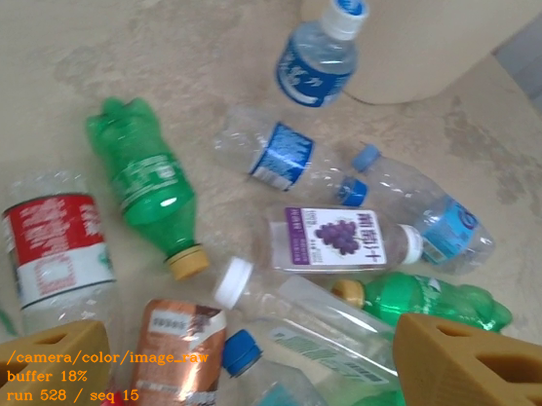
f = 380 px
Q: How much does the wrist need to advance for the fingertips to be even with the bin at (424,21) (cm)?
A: 32.5 centimetres.
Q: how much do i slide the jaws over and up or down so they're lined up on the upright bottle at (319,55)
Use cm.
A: Right by 5.8 centimetres, up by 3.8 centimetres.
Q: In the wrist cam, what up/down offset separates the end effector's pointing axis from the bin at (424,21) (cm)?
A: Up by 6.2 centimetres.
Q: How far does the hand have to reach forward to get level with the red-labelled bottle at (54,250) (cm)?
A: 13.3 centimetres.
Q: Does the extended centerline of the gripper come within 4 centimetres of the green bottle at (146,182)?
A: Nope.
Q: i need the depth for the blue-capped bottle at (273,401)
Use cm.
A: 26.2 centimetres.
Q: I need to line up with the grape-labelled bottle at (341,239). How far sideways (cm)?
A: Right by 8.4 centimetres.
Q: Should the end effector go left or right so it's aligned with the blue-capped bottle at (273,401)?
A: Right.
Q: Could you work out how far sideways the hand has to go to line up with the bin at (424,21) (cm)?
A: Right by 16.7 centimetres.
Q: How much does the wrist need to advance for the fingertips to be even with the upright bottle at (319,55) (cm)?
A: 26.0 centimetres.
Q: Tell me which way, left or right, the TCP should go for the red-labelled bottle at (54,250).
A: Left.
